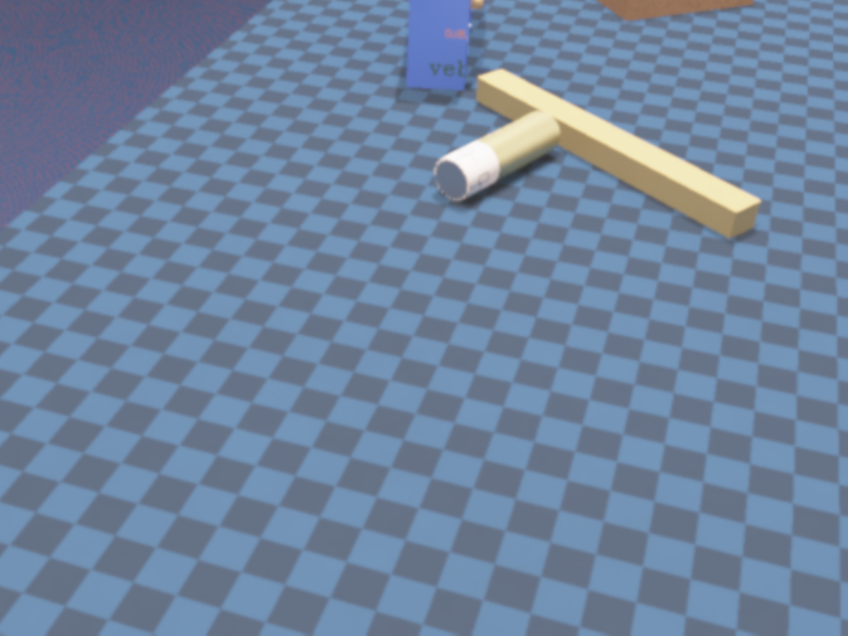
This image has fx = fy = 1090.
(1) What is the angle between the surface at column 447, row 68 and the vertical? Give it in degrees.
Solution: 0°
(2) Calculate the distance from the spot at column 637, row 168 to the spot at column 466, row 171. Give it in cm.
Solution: 8.5 cm
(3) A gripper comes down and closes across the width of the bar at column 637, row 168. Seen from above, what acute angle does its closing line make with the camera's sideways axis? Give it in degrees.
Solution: 40°
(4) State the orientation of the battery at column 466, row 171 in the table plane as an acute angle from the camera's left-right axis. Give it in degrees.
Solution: 48°
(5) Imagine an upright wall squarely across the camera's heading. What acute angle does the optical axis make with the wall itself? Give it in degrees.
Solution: 53°
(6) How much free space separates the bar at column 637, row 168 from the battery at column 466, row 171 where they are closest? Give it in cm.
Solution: 0.9 cm
